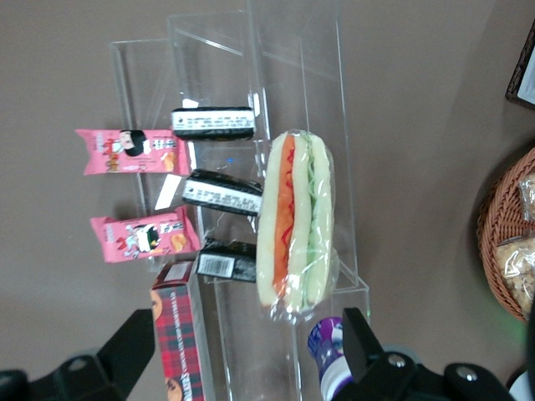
1. Which wording, closer to or farther from, turns 'the sandwich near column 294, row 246 is ___ the lens than the pink snack packet near column 127, row 150' into a correct statement?
closer to
2. If the pink snack packet near column 127, row 150 and the sandwich traded places, would the pink snack packet near column 127, row 150 then be on the left or right of the sandwich in the photo?
right
3. In the camera image, the pink snack packet near column 127, row 150 is absent from which side of the sandwich: right or left?
right
4. Ranked by vertical place in the image, with rank 1 nearest the top edge, which of the pink snack packet near column 127, row 150 or the sandwich has the higher-numbered rank?
the sandwich
5. If the photo is cropped starting at the upper edge, would the pink snack packet near column 127, row 150 be removed before the sandwich?
yes
6. Would a camera move just long enough to touch the sandwich be too short to touch the pink snack packet near column 127, row 150?
yes
